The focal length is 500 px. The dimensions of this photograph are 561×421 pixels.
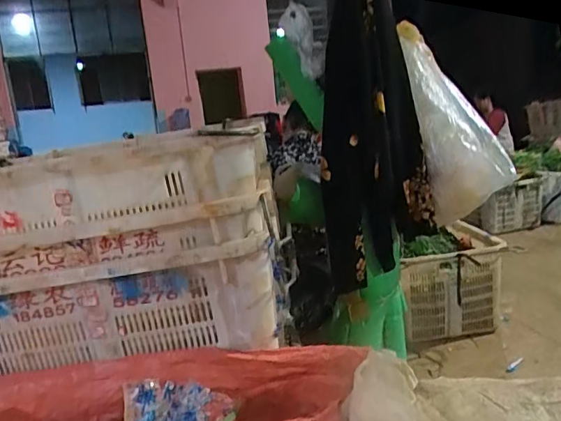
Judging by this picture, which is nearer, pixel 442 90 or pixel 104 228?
pixel 104 228

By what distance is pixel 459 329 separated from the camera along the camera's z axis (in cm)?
211.3

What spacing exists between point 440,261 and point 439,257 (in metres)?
0.02

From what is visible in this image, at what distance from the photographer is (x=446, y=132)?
3.701 feet

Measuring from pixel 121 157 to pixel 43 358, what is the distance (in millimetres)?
404

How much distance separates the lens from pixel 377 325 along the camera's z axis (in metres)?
1.31

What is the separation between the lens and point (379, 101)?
1.12 m

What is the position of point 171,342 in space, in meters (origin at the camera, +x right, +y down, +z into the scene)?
(-0.203, 0.246, 0.922)

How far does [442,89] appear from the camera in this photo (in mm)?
1217

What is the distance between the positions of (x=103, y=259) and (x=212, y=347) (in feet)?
0.84

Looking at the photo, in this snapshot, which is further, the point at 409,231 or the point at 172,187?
the point at 409,231

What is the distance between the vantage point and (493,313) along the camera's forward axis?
214.4 centimetres

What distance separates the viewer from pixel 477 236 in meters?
2.56

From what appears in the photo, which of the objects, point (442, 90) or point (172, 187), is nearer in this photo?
point (172, 187)

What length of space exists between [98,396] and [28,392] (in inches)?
4.64

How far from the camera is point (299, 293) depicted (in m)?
1.57

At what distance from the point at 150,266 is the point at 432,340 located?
1559mm

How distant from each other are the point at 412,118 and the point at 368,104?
11.0 cm

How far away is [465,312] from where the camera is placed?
6.951 feet

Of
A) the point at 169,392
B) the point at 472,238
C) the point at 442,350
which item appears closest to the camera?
the point at 169,392

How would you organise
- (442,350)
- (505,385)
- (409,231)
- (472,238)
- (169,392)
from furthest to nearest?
(472,238) > (442,350) > (409,231) > (505,385) > (169,392)

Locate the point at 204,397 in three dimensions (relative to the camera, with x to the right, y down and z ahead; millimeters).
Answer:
(-119, 292, 773)

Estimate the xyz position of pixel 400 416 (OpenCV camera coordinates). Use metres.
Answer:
(0.180, 0.308, 0.742)
